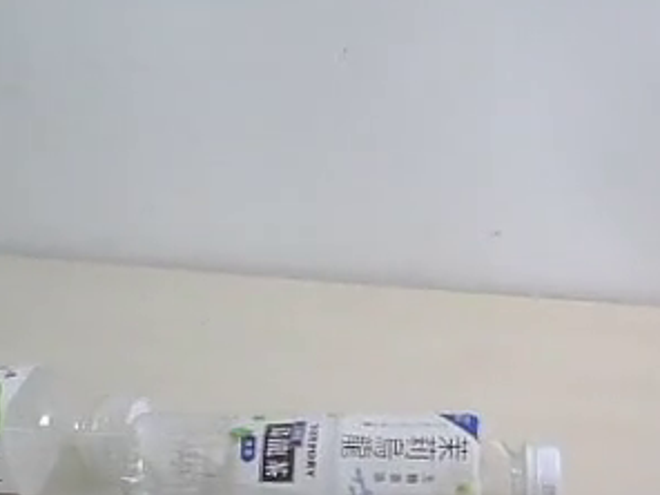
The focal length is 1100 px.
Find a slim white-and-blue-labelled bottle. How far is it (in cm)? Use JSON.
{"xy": [328, 478], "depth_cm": 52.2}
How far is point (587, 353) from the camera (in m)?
0.696
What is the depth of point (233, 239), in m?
0.781
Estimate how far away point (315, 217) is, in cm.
76.0
